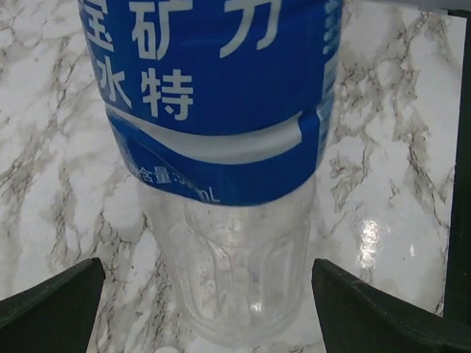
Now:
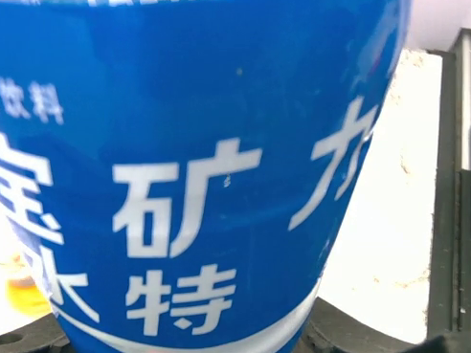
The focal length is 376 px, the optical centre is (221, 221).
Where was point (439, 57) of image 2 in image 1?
[464, 20]
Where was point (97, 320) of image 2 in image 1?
moved
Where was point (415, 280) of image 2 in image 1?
hidden
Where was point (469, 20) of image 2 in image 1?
out of view
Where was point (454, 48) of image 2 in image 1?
out of view
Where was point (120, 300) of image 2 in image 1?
moved
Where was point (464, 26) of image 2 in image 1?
out of view
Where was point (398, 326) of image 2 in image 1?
out of view
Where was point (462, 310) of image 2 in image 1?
out of view
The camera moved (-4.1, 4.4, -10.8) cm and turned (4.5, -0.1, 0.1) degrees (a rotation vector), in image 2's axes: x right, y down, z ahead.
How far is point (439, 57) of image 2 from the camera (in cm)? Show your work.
In image 1: (464, 20)
Lens distortion: small
With the camera's turn undone = (464, 20) rotated by (-4.5, 0.1, -0.1) degrees = (455, 56)
Parallax in x = 455 - 439 = 16 px
Pixels from centre = 455 - 221 = 234 px
Depth = (focal length × move right - pixels from centre × move ahead) / parallax = (376 × (-4.1) - 234 × (-10.8)) / 16 = (-1541.6 - (-2527.2)) / 16 = 985.6 / 16 = 61.6 cm
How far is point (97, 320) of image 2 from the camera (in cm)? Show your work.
In image 1: it moved, so can't triangulate
Estimated depth ≈ 6.3 cm
